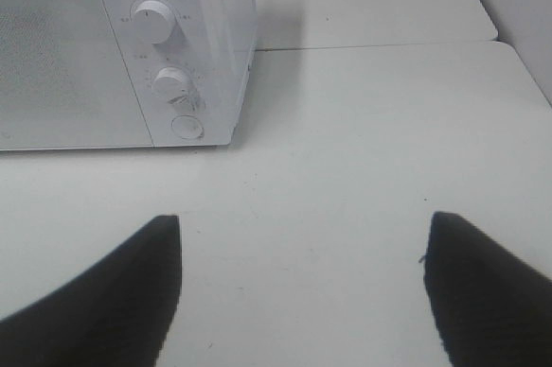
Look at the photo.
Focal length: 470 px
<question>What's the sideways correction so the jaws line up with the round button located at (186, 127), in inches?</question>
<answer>4.9 left</answer>
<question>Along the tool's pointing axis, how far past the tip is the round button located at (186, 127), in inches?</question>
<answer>16.0</answer>
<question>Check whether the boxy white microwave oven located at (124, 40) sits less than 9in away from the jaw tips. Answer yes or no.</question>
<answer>No</answer>
